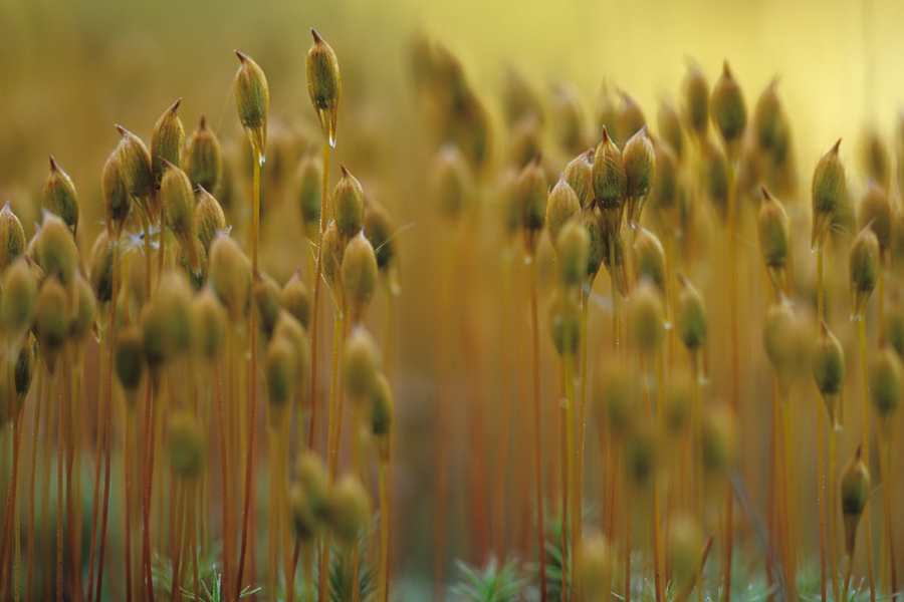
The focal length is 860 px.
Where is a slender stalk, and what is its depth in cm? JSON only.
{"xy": [504, 405], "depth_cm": 9.5}
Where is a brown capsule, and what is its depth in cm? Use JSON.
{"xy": [324, 85], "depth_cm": 7.0}
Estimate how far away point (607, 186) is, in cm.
6.8
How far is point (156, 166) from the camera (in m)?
0.068
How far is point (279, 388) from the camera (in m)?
0.062
